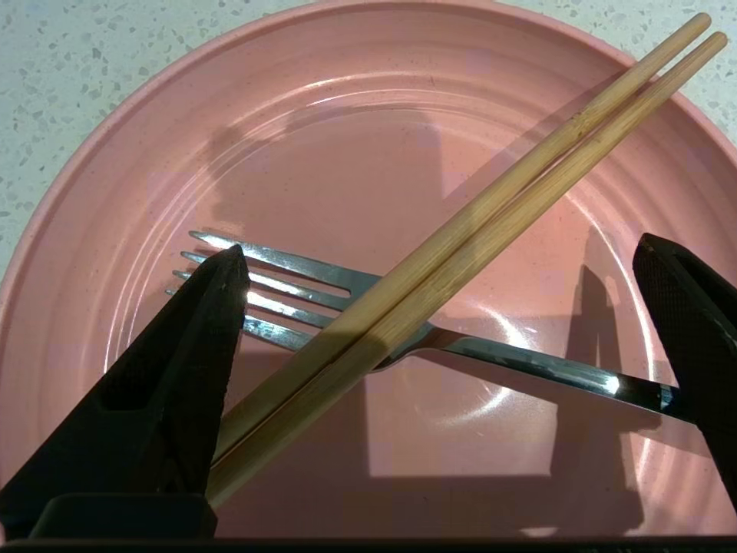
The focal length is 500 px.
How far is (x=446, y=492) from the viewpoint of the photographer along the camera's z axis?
0.424 feet

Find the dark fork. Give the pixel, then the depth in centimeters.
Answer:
(530, 368), 12.2 centimeters

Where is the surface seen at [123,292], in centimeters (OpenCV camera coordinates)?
(-6.7, 0.4, 14.0)

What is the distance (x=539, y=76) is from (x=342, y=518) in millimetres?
133

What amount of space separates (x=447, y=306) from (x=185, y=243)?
0.077m

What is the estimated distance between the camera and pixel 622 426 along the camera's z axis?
129 mm

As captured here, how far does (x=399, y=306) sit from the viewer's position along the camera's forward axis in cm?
11.2

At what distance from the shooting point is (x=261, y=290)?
0.469 feet

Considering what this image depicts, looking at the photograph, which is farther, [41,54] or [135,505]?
[41,54]

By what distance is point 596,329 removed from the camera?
135mm

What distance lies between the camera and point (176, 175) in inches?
5.68

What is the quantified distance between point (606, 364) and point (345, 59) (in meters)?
0.114

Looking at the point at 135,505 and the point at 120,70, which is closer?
the point at 135,505

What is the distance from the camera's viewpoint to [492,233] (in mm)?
114

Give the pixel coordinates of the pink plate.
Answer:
(131, 192)

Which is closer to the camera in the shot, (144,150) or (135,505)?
(135,505)

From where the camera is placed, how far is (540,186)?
117mm

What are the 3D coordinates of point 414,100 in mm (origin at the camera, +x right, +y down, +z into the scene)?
(14, -53, 150)

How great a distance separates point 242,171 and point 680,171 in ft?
0.402
